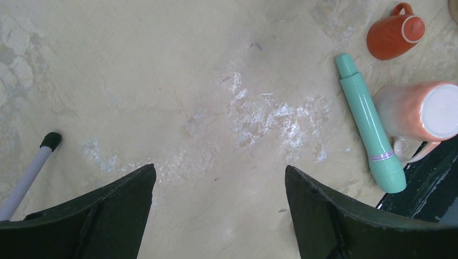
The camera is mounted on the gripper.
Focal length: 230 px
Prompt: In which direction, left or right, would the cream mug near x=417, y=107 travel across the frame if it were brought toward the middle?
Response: left

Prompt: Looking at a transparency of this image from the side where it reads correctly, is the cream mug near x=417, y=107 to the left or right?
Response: right

